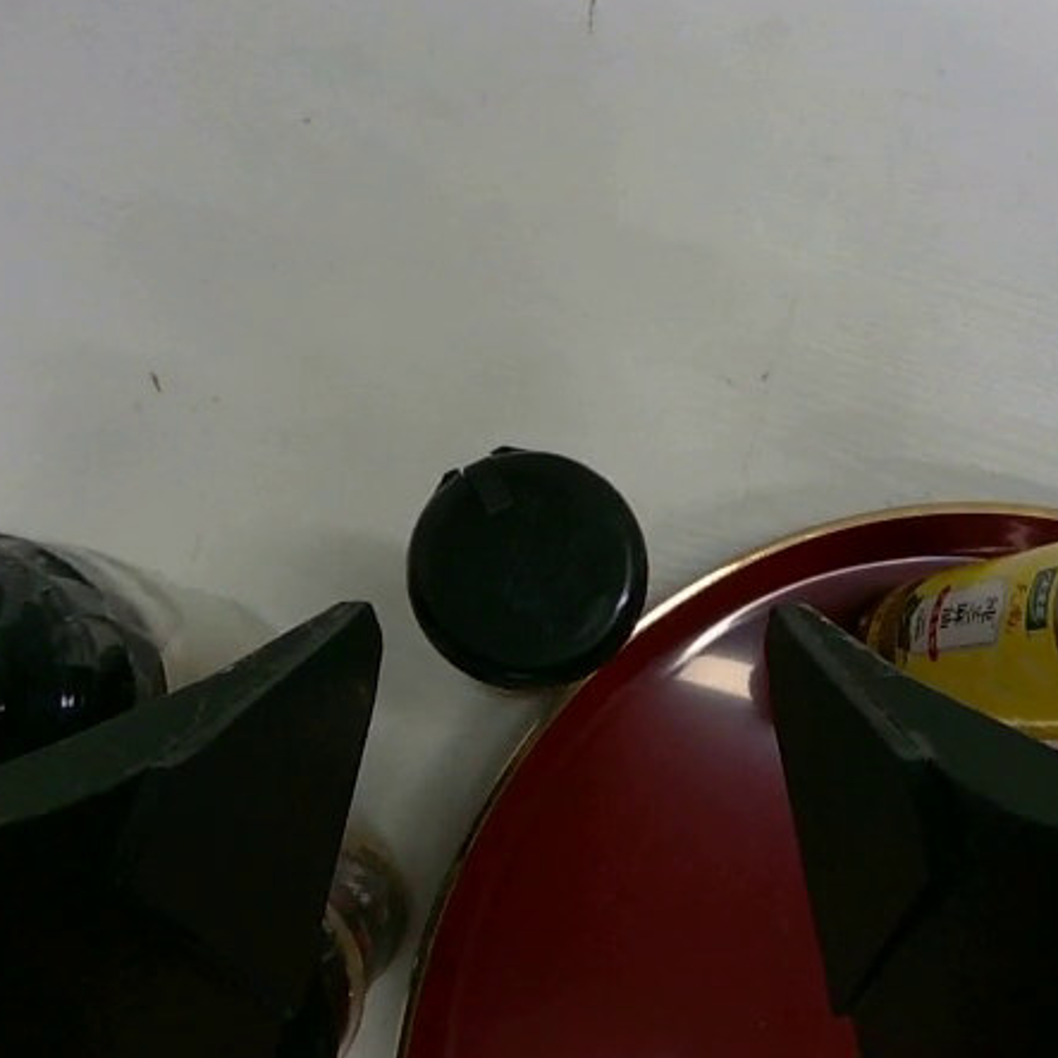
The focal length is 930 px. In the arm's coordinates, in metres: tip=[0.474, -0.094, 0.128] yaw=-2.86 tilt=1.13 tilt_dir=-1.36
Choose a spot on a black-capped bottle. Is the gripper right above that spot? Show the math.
Black-capped bottle: at (529, 569)
Going straight down, the gripper lands at: (566, 630)
Error right in the image ~ -0.006 m
Error up in the image ~ 0.010 m
Image right, in the arm's axes = (cos(yaw), sin(yaw)) = (cos(-2.86), sin(-2.86)) = (-0.961, -0.278)
Image up, in the arm's axes = (-sin(yaw), cos(yaw)) = (0.278, -0.961)
Move = error right * image right + error up * image up = -0.006 * (-0.961, -0.278) + 0.010 * (0.278, -0.961) = (0.009, -0.008) m
New position = tip + move = (0.474, -0.094) + (0.009, -0.008) = (0.483, -0.102) m
Distance to move = sqrt(0.009**2 + (-0.008)**2) = 0.012 m
Lined up (within 0.02 m)? 0.012 < 0.02, so yes
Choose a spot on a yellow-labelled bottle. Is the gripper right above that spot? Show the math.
Yellow-labelled bottle: at (1023, 641)
Going straight down, the gripper lands at: (566, 630)
Error right in the image ~ 0.086 m
Error up in the image ~ -0.001 m
Image right, in the arm's axes = (cos(yaw), sin(yaw)) = (cos(-2.86), sin(-2.86)) = (-0.961, -0.278)
Image up, in the arm's axes = (-sin(yaw), cos(yaw)) = (0.278, -0.961)
Move = error right * image right + error up * image up = 0.086 * (-0.961, -0.278) + (-0.001) * (0.278, -0.961) = (-0.083, -0.023) m
New position = tip + move = (0.474, -0.094) + (-0.083, -0.023) = (0.391, -0.117) m
Distance to move = sqrt((-0.083)**2 + (-0.023)**2) = 0.086 m
Lined up (within 0.02 m)? 0.086 >= 0.02, so no
